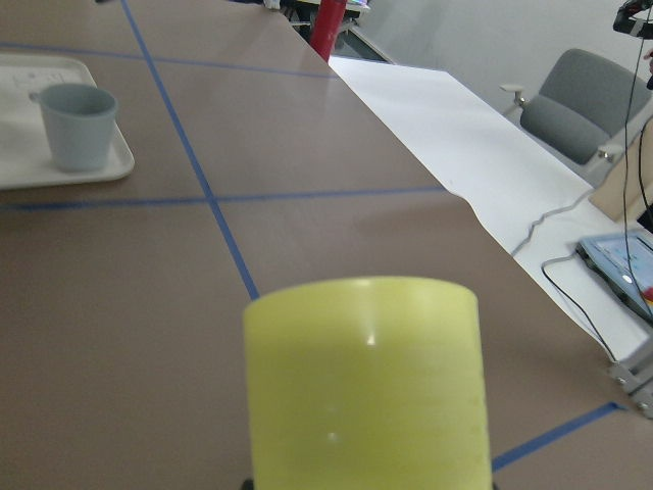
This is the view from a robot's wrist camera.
(1) what is distance of the point at 402,413 to the camera
Use inches. Use a full sentence.
Solution: Relative to the camera, the point at 402,413 sits at a depth of 4.4 inches.
(2) The point at 86,165 is how far from the camera (inches)? Use a full sentence.
Solution: The image puts the point at 86,165 at a depth of 21.1 inches.
(3) Give me the depth of the point at 121,152. Use inches. Use a full sentence.
Solution: The distance from the camera to the point at 121,152 is 23.3 inches.
